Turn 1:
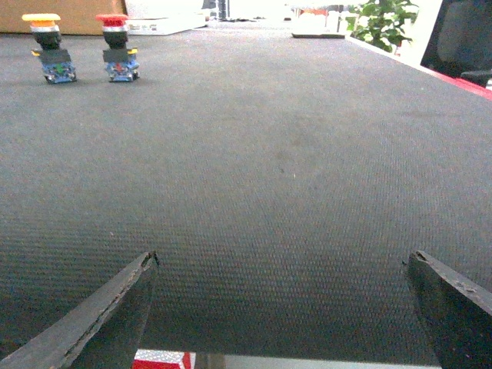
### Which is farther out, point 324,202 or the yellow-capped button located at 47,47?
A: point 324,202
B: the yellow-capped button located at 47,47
B

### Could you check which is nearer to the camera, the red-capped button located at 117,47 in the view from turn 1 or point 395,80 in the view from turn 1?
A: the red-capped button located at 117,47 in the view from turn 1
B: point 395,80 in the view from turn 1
A

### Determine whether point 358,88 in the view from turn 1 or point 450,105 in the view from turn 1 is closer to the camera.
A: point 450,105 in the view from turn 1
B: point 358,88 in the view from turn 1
A

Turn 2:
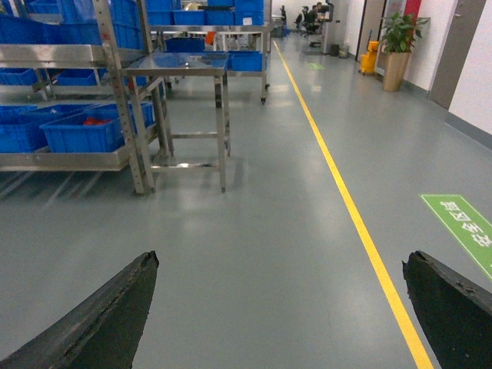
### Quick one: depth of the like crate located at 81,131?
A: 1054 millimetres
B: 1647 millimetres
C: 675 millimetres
B

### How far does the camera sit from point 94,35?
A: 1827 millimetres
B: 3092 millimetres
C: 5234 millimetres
A

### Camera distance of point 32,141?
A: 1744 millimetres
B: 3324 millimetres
A

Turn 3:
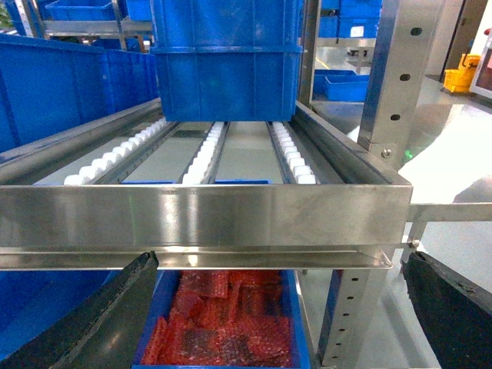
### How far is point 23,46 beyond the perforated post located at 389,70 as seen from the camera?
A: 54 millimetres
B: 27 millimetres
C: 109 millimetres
C

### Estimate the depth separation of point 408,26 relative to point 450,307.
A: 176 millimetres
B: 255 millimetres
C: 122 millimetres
B

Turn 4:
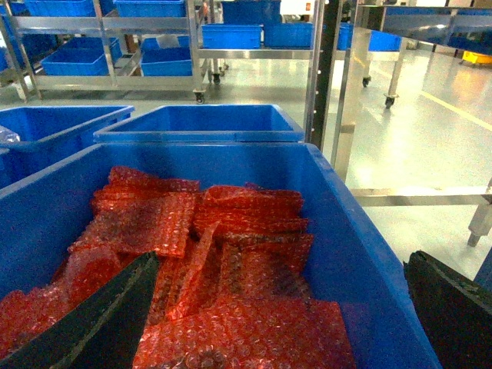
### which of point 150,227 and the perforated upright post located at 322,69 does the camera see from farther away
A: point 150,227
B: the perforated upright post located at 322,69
B

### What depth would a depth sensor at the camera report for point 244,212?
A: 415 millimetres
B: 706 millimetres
A

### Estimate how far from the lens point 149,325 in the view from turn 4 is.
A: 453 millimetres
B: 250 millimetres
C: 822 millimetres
B

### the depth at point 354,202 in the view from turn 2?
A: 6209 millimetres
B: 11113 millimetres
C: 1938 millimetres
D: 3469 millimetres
C

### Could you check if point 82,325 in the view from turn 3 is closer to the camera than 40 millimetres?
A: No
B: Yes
A

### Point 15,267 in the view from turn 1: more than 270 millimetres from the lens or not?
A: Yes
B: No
B

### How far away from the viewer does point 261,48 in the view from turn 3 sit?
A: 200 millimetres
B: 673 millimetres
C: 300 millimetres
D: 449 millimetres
B

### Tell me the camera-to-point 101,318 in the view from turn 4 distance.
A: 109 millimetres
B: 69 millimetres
B

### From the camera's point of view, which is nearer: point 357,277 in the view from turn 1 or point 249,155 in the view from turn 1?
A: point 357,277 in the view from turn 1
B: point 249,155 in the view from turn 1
A

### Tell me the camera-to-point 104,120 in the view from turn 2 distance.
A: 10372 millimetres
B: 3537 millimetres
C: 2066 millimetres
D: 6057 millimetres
C

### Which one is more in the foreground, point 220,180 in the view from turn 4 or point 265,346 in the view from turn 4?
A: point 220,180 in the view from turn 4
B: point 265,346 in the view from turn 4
B

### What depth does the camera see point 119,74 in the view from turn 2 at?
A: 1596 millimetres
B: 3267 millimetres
A

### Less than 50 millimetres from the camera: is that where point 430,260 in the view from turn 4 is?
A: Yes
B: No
B

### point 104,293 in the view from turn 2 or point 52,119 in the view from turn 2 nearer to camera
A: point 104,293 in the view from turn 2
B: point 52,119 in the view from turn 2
A

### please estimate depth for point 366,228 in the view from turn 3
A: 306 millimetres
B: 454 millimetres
A

